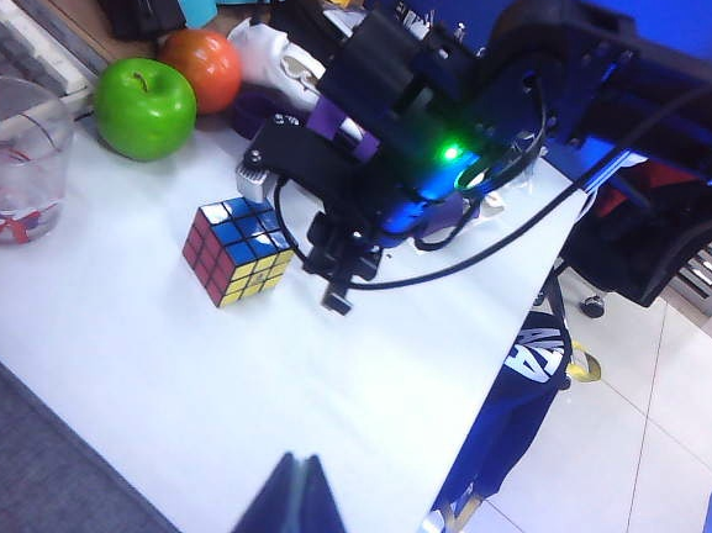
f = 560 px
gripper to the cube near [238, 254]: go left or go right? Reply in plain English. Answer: In the photo, the cube near [238, 254] is found to the left of the gripper.
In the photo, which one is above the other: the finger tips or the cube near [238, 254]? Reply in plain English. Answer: The cube near [238, 254] appears above the finger tips in the photo.
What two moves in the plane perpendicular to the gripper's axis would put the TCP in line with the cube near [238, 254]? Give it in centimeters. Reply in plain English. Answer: The in-plane displacement from the gripper axis to the cube near [238, 254] amounts to 7.6 centimeters to the left and 12.3 centimeters down.
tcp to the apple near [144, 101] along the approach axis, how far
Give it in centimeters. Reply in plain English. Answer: The approach depth from the fingertips to the apple near [144, 101] is about 36.9 centimeters.
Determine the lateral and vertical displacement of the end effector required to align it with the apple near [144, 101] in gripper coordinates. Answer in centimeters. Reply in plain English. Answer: The in-plane displacement from the gripper axis to the apple near [144, 101] amounts to 15.8 centimeters to the left and 4.0 centimeters down.
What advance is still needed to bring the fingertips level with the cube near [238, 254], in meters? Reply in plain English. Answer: Along the tool axis, the cube near [238, 254] sits beyond the tool tip by 0.275 meters.
